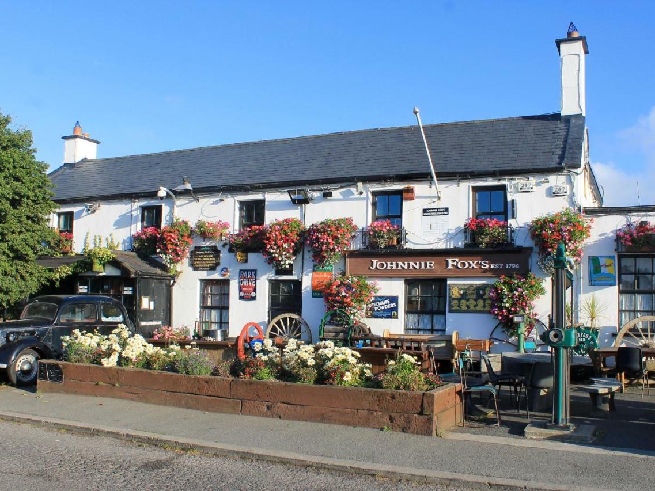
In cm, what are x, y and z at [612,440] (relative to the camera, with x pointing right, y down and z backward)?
(359, 245, -827)

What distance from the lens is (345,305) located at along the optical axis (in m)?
16.3

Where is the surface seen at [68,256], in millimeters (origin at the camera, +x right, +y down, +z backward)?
(-7535, 319, -19102)

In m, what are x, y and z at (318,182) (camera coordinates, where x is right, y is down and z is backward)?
(-0.25, -1.70, -17.61)

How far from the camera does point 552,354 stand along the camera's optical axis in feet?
30.7

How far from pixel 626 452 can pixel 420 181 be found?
986 cm

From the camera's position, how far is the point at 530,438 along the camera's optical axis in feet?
27.1

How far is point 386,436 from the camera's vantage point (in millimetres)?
8268

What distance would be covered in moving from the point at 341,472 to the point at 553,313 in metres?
8.62

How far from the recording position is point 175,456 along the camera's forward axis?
770 cm

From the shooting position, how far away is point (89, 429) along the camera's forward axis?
8818 mm

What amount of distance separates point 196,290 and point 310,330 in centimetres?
378

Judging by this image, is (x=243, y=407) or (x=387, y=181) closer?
(x=243, y=407)

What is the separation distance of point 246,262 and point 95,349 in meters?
6.48

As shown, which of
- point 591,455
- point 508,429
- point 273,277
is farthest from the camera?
point 273,277

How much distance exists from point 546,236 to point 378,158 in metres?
5.34

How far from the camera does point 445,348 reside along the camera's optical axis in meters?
14.7

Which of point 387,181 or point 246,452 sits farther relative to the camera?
point 387,181

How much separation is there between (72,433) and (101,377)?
92.5 inches

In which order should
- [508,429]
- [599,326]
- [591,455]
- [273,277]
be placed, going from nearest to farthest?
[591,455] < [508,429] < [599,326] < [273,277]

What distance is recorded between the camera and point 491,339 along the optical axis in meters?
15.1

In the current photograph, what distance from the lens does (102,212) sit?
20.7 meters

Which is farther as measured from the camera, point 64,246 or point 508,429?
point 64,246
